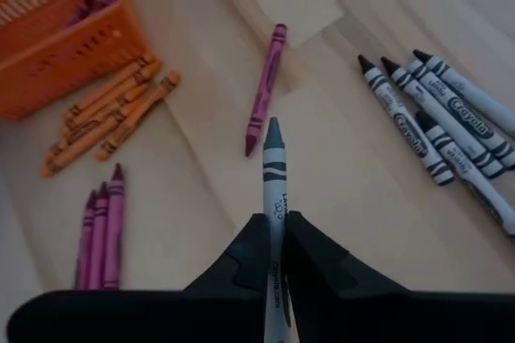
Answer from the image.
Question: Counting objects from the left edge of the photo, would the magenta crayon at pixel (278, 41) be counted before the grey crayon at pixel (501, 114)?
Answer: yes

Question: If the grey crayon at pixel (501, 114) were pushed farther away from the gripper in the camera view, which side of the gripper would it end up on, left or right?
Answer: right

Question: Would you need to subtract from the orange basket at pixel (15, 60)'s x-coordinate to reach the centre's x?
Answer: no

